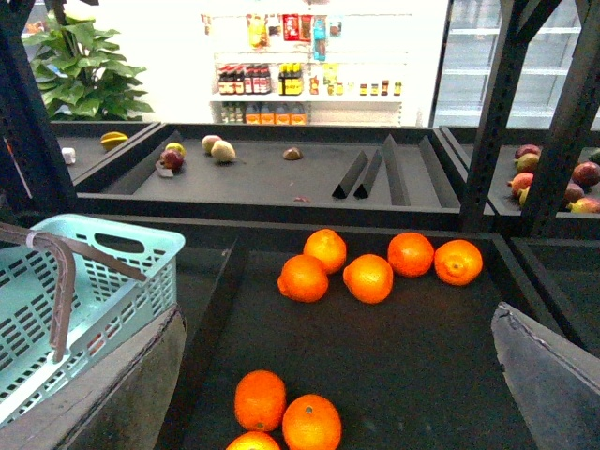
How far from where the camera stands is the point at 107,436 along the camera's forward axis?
0.07 meters

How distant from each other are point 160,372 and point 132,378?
0.034 feet

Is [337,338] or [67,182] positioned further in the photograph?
[67,182]

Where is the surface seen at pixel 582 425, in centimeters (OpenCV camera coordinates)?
(5.4, 3.7, 7.1)

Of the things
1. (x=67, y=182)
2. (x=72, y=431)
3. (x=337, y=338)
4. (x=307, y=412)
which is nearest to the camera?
(x=72, y=431)

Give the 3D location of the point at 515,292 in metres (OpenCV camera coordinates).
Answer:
(0.396, 0.116, 0.685)

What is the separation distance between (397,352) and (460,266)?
225mm

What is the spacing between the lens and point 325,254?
76.2cm

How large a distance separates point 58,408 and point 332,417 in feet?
1.54

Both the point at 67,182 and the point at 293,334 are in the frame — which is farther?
the point at 67,182

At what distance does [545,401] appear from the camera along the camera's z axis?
80mm

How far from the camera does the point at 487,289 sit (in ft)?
2.48

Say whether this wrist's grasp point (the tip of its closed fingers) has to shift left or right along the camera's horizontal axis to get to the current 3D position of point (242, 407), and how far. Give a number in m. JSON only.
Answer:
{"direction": "left", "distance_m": 0.086}

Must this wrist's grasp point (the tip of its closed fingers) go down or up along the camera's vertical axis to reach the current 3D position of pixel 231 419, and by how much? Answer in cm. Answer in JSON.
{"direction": "down", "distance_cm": 25.0}

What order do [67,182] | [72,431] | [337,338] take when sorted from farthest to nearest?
[67,182] → [337,338] → [72,431]

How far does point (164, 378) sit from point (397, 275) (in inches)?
29.55

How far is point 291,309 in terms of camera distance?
2.355ft

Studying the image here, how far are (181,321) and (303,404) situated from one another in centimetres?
43.8

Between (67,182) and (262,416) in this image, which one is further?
(67,182)

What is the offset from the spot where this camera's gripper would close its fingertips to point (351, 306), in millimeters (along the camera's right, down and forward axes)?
(89, 126, 622)

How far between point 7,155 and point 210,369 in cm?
68.7

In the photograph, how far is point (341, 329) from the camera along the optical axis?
67.3cm

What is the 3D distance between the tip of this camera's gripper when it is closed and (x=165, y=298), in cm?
55.5

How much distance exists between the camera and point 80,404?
0.07m

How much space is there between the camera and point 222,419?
0.53m

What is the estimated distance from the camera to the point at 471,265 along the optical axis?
0.73m

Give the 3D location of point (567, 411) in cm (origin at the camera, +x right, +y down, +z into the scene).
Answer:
(5.3, 3.6, 7.4)
